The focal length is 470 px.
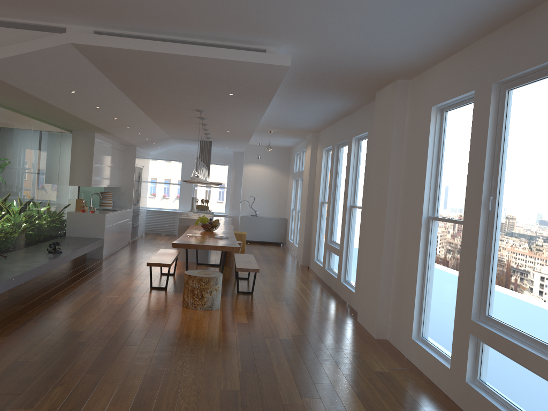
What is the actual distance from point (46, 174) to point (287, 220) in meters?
6.96

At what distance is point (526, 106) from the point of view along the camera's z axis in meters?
3.06

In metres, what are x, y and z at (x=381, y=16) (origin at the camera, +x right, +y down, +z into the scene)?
(0.74, -1.29, 3.25)

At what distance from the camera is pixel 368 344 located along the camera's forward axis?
4.75m

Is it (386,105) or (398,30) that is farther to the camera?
(386,105)

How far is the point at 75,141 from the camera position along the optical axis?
27.9 feet

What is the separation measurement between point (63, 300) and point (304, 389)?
3360 millimetres

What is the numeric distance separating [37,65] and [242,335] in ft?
10.3

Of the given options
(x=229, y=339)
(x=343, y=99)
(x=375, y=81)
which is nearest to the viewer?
(x=229, y=339)

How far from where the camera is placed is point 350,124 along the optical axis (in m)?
7.11

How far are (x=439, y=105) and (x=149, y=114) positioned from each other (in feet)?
15.7

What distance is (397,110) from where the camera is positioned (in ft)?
16.1

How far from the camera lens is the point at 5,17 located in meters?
3.89

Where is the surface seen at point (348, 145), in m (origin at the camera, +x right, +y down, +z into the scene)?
(1.12, -0.90, 7.18)

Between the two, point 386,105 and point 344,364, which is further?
point 386,105

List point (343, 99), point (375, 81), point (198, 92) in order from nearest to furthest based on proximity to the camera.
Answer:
point (375, 81) < point (198, 92) < point (343, 99)

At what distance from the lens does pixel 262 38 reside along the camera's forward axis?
3916 millimetres

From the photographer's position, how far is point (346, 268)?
698cm

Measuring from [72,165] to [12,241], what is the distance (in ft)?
8.01

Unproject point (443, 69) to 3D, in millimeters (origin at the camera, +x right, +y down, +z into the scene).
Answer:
(1473, -1181, 4115)

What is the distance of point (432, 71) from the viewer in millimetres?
4353

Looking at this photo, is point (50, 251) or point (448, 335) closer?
point (448, 335)

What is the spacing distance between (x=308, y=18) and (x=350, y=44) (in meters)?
0.64
